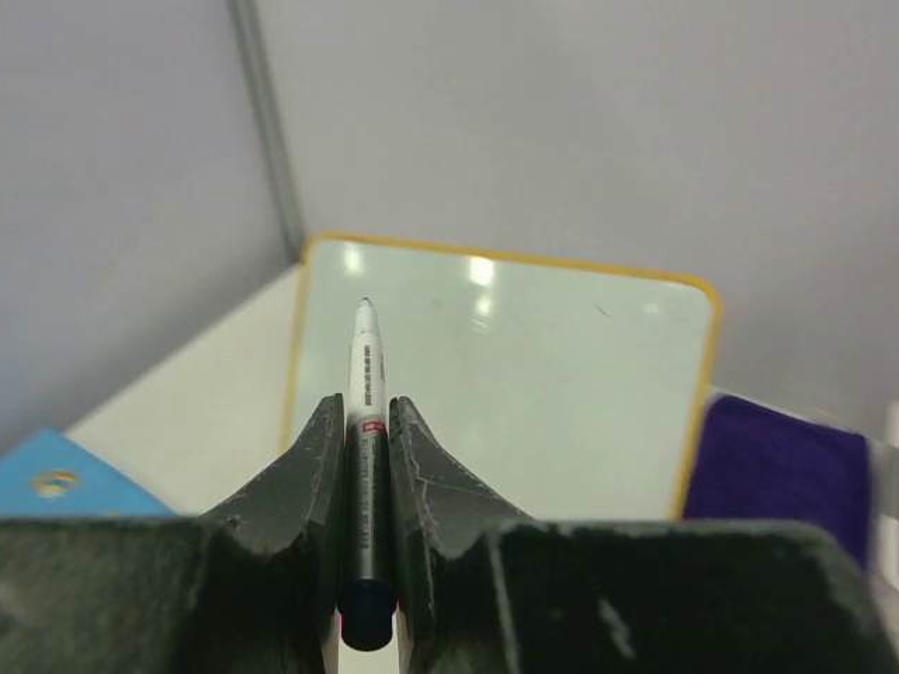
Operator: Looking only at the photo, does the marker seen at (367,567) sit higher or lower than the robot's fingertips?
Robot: Lower
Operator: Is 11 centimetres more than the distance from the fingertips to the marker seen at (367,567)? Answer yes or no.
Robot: Yes
